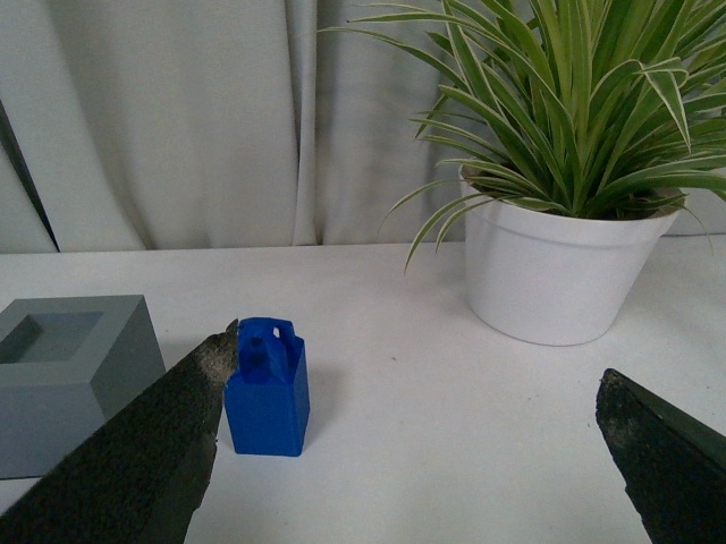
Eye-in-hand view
Pixel x=673, y=439 to pixel x=70, y=228, how far, in meters?
=> 0.613 meters.
Check whether the distance from the camera to pixel x=673, y=439 exceeds 0.2 meters.
=> No.
Please tell me the depth of pixel x=539, y=262 as seen from the camera. In meters, please.
=> 0.353 meters.
